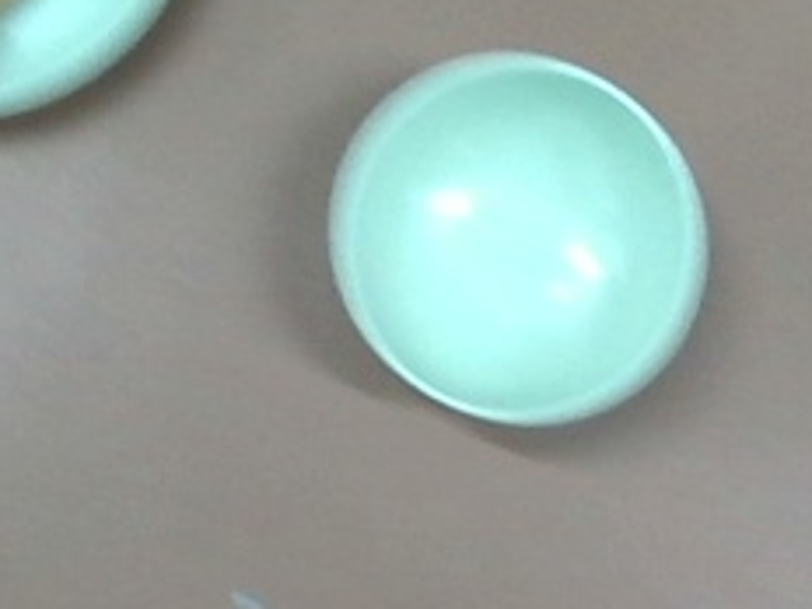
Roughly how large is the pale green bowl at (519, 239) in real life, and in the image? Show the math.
Actual size: about 14.2 cm
Opposite edges: (382, 104), (652, 373)
Apparent size = sqrt((652 - 382)^2 + (373 - 104)^2) = 381 px
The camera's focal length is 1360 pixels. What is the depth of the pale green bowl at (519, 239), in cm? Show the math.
Distance from the camera = focal length * actual size / apparent size = 1360 * 14.2 / 381 = 50.7 cm
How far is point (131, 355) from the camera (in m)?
0.541
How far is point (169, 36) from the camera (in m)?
0.543
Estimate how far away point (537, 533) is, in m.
0.554
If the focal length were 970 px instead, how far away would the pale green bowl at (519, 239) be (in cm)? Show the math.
Distance from the camera = focal length * actual size / apparent size = 970 * 14.2 / 381 = 36.2 cm
